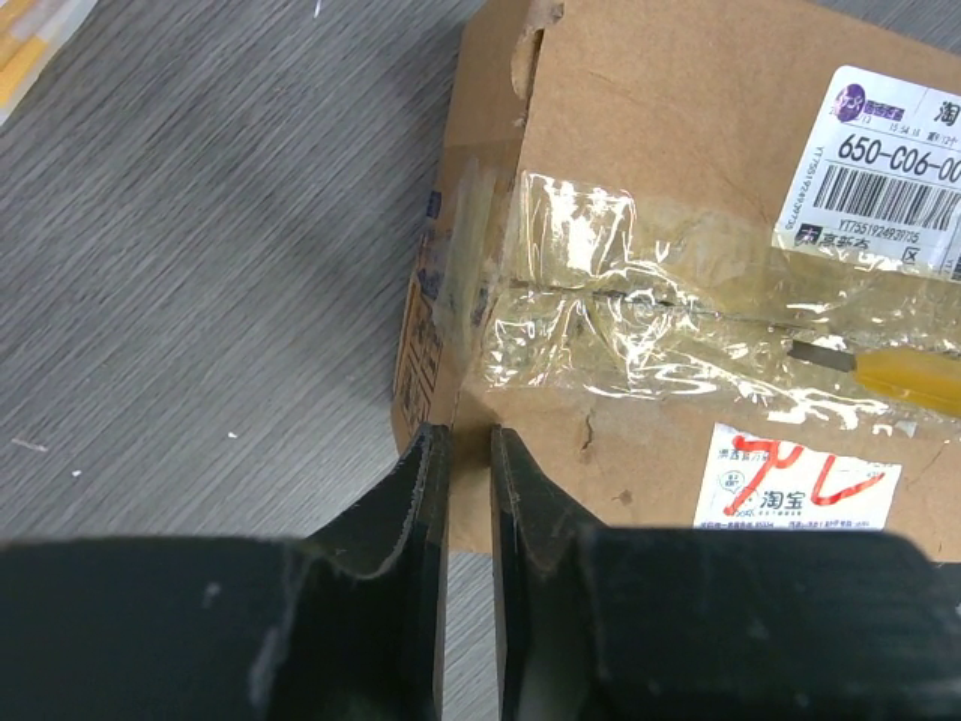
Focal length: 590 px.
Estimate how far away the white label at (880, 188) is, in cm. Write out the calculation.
Actual size ≈ 4.4 cm
Edge pixels: (866, 261), (903, 82)
Apparent size = sqrt((903 - 866)^2 + (261 - 82)^2) = 183 px
Distance from the camera = focal length * actual size / apparent size = 590 * 4.4 / 183 = 14.2 cm
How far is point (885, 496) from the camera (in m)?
0.189
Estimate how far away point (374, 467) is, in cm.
24.2
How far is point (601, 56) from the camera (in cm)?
12.1
